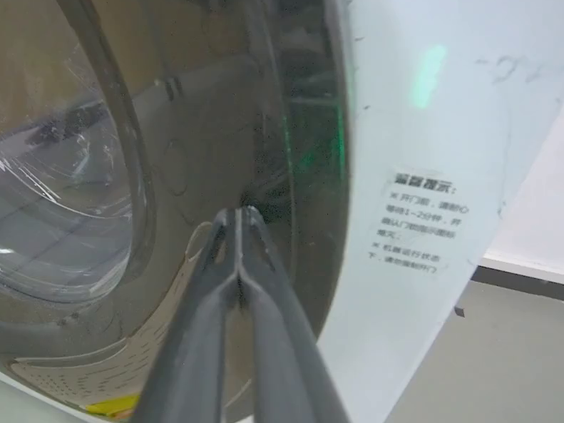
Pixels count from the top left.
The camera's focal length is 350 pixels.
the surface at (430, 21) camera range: 11.0 cm.
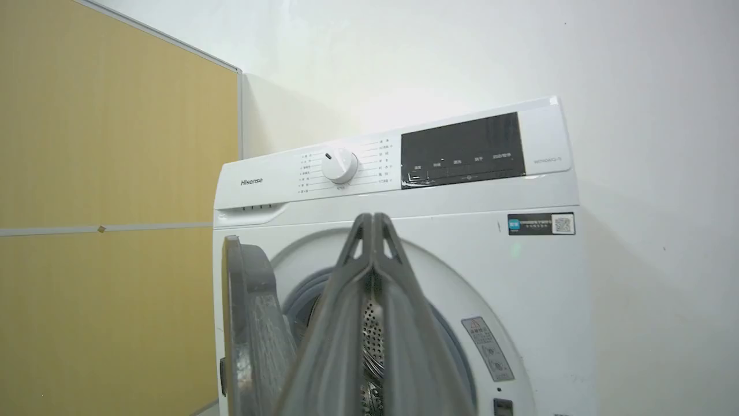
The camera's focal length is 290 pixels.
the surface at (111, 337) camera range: 83.1 cm.
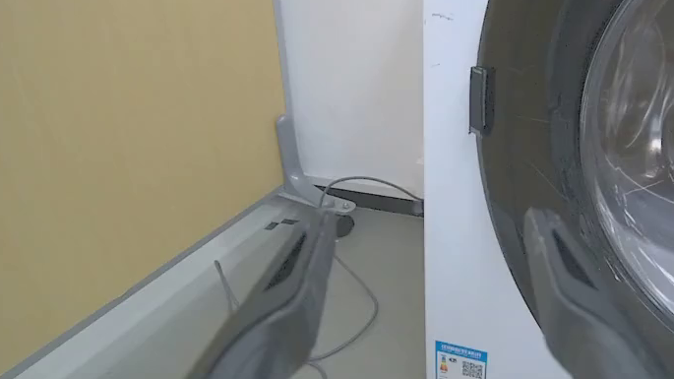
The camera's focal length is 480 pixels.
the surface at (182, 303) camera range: 100.2 cm.
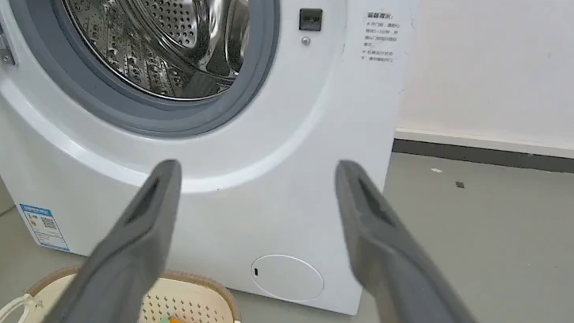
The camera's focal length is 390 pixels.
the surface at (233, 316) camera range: 48.6 cm.
